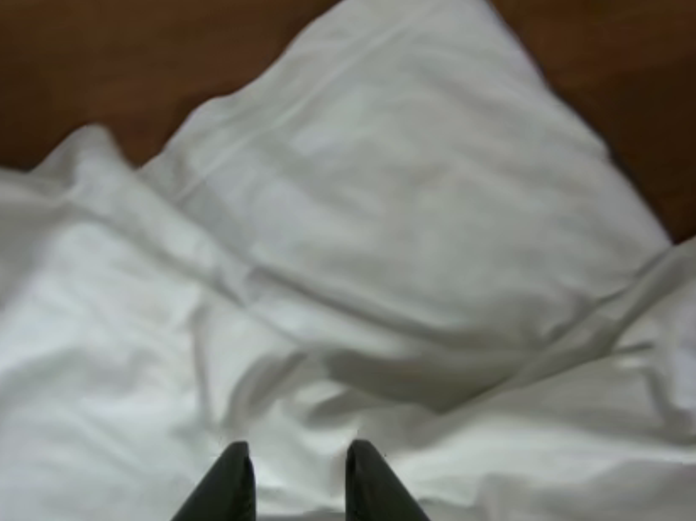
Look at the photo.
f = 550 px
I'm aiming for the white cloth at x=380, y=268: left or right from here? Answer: Right.
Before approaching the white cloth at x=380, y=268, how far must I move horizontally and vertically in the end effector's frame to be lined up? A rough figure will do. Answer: Right: 3 cm, then down: 3 cm.
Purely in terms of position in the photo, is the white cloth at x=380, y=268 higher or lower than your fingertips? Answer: Higher.
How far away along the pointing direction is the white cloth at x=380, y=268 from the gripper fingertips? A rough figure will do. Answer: ~15 cm.
